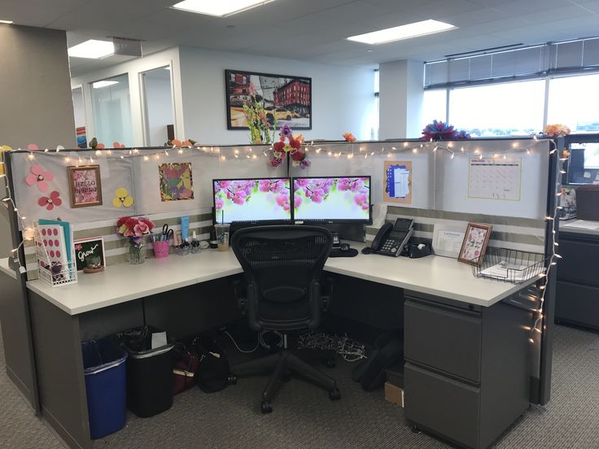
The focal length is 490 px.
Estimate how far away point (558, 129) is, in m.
2.400
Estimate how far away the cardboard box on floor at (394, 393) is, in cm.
261.1
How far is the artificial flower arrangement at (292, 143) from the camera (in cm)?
344.9
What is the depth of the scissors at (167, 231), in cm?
304.9
